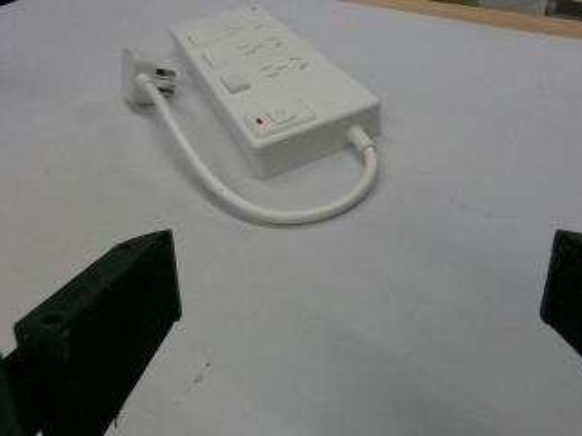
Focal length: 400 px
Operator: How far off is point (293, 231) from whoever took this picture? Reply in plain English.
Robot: The range from the camera to point (293, 231) is 8.2 in.
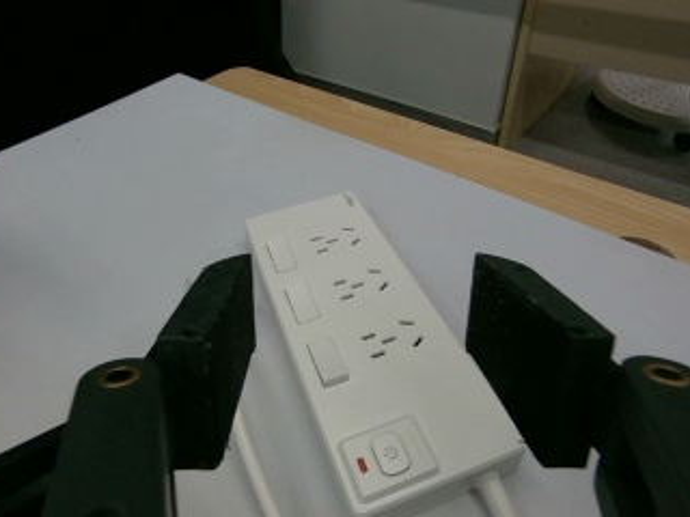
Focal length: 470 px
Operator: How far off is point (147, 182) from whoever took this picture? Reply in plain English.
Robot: The range from the camera to point (147, 182) is 16.6 in.
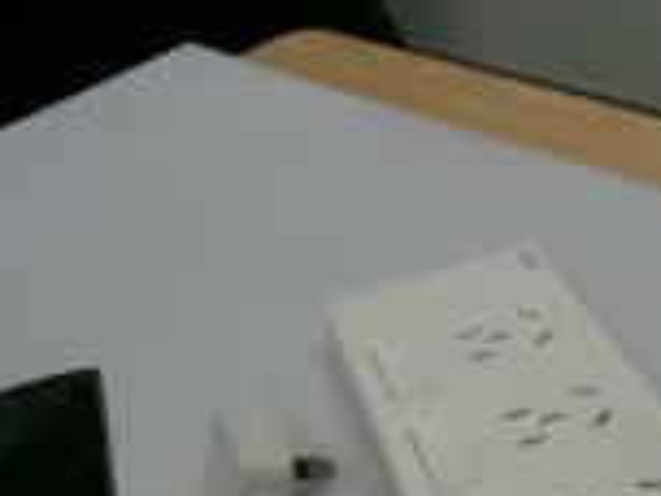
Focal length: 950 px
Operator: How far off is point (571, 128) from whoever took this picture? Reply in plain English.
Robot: The range from the camera to point (571, 128) is 20.7 in.
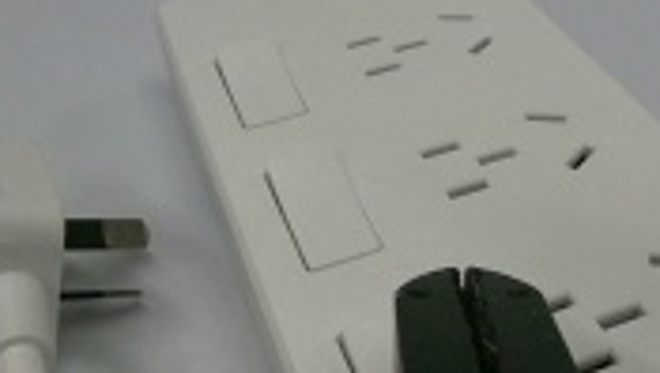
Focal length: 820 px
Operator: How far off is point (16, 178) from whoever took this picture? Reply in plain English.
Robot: The range from the camera to point (16, 178) is 5.9 in.
